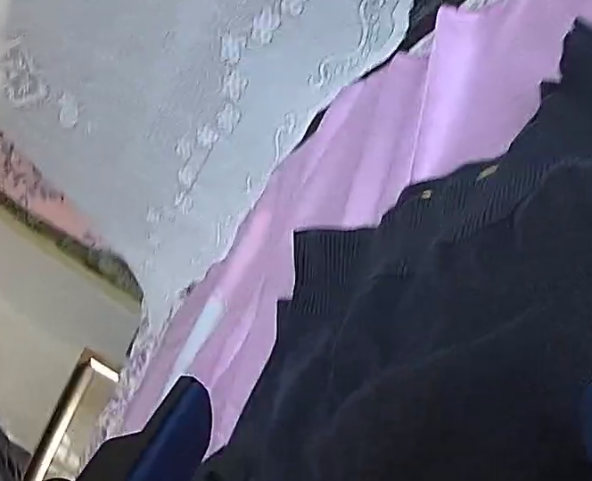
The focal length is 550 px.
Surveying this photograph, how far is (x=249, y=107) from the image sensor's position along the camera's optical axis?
777 mm

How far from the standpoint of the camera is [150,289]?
1.170 m

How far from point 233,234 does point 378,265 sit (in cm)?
62.1

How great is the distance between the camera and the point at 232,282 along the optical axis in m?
0.680

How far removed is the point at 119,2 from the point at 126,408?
0.726 m

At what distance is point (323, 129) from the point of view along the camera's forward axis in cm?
61.6

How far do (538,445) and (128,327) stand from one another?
184.3cm

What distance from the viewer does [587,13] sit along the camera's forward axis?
275 mm

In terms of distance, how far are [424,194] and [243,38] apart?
0.470 meters

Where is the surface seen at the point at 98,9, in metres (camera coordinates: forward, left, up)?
(0.761, 0.318, 0.348)

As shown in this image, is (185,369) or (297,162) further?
(297,162)

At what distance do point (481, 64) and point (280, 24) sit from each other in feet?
1.184

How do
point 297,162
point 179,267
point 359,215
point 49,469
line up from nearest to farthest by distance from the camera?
point 359,215 < point 297,162 < point 179,267 < point 49,469

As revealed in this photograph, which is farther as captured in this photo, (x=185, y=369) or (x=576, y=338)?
(x=185, y=369)

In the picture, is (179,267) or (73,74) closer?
(73,74)

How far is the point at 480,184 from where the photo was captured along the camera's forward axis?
0.280 m

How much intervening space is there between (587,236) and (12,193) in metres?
1.872

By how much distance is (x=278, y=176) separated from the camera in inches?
28.77

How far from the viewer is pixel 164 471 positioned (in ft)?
0.313

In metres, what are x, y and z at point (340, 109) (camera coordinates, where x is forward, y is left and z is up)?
(0.619, -0.048, 0.150)

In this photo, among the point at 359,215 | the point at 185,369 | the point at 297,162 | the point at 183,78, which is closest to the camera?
the point at 359,215

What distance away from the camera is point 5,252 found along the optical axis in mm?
1727

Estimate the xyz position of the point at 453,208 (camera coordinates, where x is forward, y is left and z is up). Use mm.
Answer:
(283, -83, 17)
